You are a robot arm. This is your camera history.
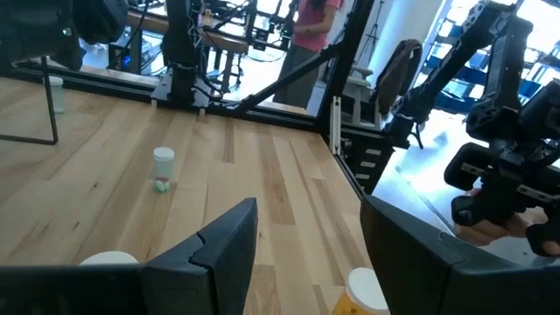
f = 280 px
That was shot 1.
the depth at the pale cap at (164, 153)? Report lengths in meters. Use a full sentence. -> Relative to the camera, the pale cap at (164, 153) sits at a depth of 0.38 meters.
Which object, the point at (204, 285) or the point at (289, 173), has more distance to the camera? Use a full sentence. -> Looking at the point at (204, 285) and the point at (289, 173), the one further back is the point at (289, 173).
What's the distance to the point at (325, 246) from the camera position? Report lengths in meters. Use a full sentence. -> From where the picture was taken, the point at (325, 246) is about 0.40 meters away.
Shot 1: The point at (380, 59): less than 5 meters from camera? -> Yes
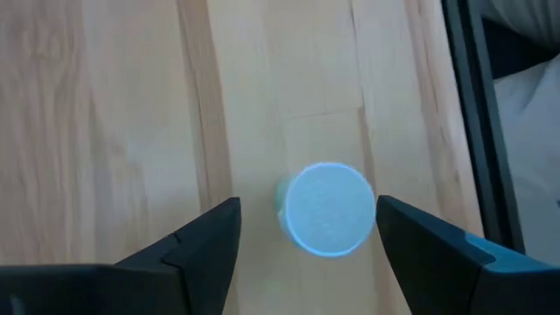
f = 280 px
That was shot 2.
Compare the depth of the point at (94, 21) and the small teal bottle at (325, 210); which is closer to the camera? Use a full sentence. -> Of the point at (94, 21) and the small teal bottle at (325, 210), the lower depth value goes to the small teal bottle at (325, 210).
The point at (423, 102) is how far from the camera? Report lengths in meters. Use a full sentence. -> The range from the camera to the point at (423, 102) is 0.15 meters.
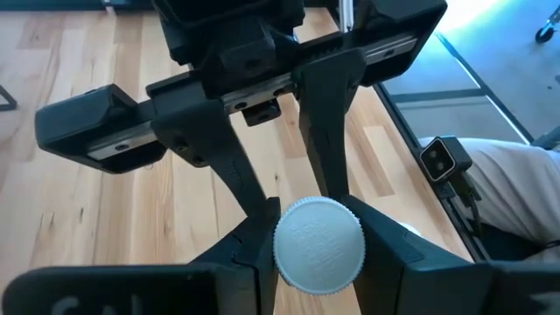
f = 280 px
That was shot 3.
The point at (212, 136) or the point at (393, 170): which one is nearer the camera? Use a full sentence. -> Comparing how far the point at (212, 136) and the point at (393, 170) are from the camera, the nearer is the point at (212, 136).
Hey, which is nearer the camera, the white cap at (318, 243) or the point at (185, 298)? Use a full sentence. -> The white cap at (318, 243) and the point at (185, 298) differ in depth, and the closer of them is the point at (185, 298).
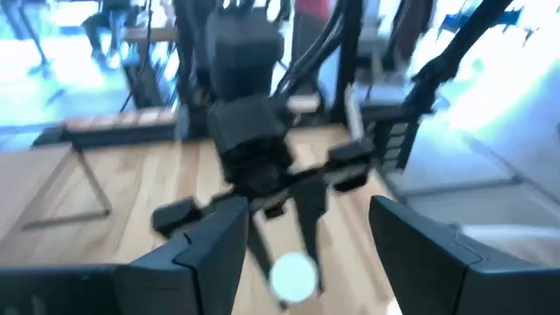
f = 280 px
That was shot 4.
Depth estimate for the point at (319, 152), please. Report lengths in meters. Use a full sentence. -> The camera is separated from the point at (319, 152) by 0.66 meters.
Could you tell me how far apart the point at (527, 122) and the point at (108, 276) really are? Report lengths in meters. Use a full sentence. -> In the real scene, the point at (527, 122) and the point at (108, 276) are separated by 3.49 meters, point to point.
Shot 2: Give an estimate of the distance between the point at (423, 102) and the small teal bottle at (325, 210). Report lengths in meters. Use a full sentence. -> From the point at (423, 102) to the small teal bottle at (325, 210) it is 0.11 meters.
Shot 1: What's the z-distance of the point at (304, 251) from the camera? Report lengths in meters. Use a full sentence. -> The point at (304, 251) is at a depth of 0.38 meters.
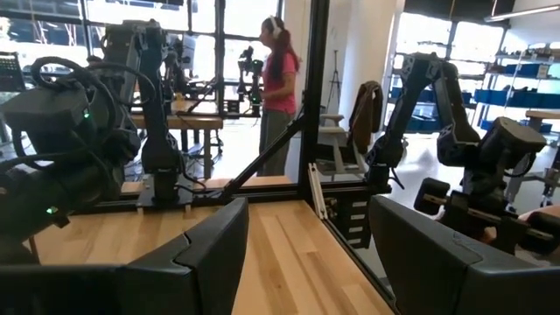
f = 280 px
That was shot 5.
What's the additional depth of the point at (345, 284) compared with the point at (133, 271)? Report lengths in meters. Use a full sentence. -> In this image, the point at (345, 284) is behind the point at (133, 271) by roughly 0.44 meters.
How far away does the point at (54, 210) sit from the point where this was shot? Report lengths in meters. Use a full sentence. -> Along the camera's viewing axis, the point at (54, 210) is 0.28 meters out.
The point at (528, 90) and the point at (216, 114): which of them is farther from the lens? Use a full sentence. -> Measured from the camera, the farther of the point at (528, 90) and the point at (216, 114) is the point at (528, 90).
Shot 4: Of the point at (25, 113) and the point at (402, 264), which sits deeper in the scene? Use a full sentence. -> Depth comparison of the point at (25, 113) and the point at (402, 264): the farther is the point at (25, 113).
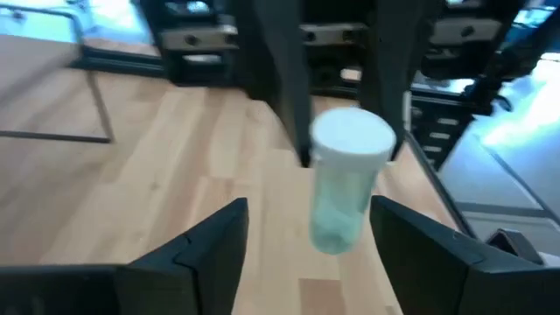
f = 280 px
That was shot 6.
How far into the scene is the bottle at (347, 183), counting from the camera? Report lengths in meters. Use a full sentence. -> The bottle at (347, 183) sits 0.09 meters from the camera.
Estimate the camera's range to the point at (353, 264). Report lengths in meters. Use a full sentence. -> The camera is separated from the point at (353, 264) by 0.33 meters.
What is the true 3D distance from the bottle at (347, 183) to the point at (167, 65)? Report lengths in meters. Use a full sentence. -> Between the bottle at (347, 183) and the point at (167, 65), the distance is 0.12 meters.
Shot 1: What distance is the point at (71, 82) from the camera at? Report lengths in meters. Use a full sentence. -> Relative to the camera, the point at (71, 82) sits at a depth of 0.61 meters.
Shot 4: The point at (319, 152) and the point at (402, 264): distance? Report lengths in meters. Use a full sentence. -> The direct distance between the point at (319, 152) and the point at (402, 264) works out to 0.58 meters.
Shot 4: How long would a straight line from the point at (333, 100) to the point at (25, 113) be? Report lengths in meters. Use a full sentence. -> The point at (333, 100) and the point at (25, 113) sit about 3.08 meters from each other.
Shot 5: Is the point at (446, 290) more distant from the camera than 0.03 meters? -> Yes
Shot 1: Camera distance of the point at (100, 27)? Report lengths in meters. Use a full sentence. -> The camera sees the point at (100, 27) at a depth of 0.30 meters.
